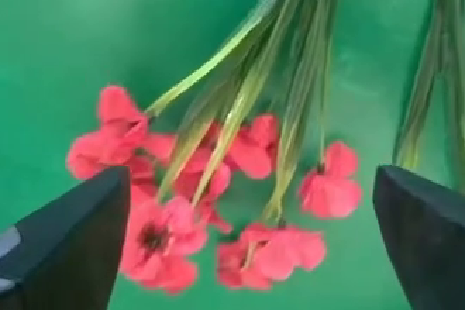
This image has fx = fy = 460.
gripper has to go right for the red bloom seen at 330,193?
yes
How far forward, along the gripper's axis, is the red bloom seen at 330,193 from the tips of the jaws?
roughly 3.0in
